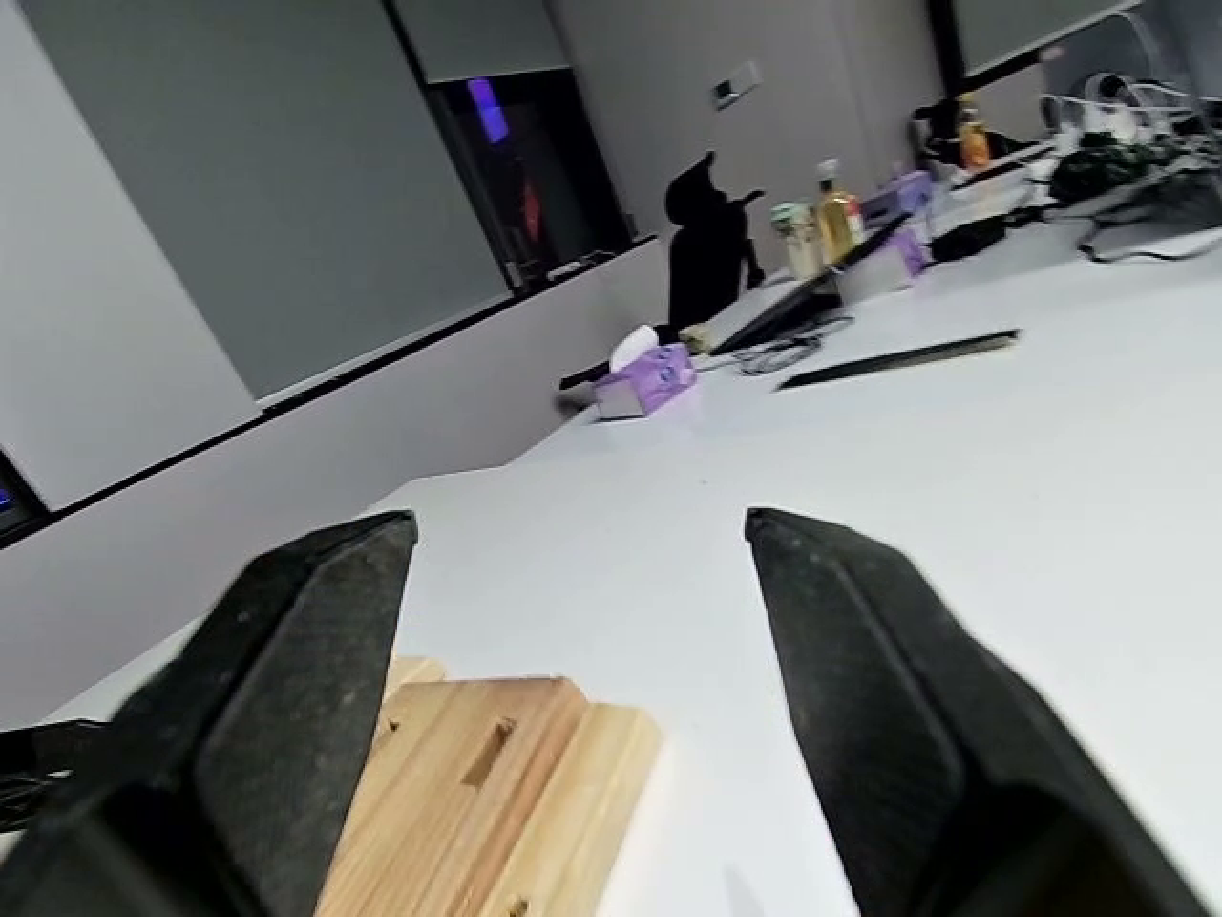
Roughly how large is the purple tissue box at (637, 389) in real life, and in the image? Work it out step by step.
Physical size ≈ 14.1 cm
Edge pixels: (601, 411), (690, 359)
Size in the image = √((690 − 601)² + (411 − 359)²) = 103 px
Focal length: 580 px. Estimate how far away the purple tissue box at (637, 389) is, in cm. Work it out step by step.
Depth = focal length × physical size ÷ size in the image = 580 × 14.1 ÷ 103 = 79.4 cm
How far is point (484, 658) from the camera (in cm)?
40.3
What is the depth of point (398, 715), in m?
0.342
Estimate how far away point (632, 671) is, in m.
0.322
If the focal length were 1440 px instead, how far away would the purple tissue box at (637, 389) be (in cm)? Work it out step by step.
Depth = focal length × physical size ÷ size in the image = 1440 × 14.1 ÷ 103 = 197.1 cm
